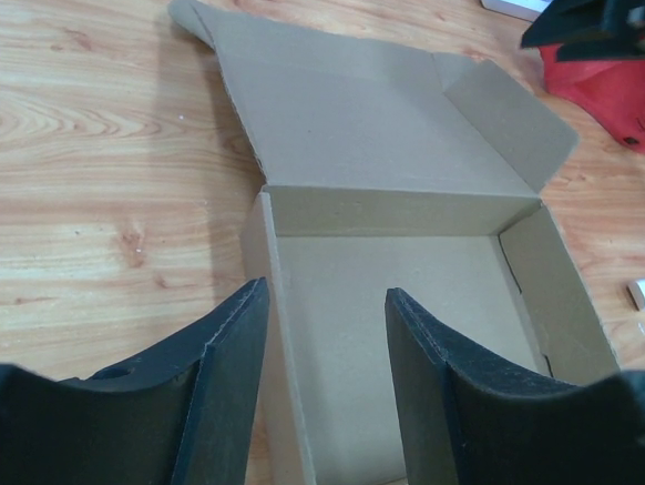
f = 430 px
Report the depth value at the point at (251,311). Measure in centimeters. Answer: Depth: 11.9 centimeters.
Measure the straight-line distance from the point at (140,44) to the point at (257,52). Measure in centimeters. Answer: Looks like 9.7 centimeters.
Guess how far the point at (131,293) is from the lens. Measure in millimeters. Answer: It's roughly 270 millimeters from the lens.
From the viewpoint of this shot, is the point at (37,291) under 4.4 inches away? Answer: no
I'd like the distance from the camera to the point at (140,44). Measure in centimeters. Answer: Somewhere near 35.7 centimeters.
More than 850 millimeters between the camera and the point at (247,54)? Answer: no
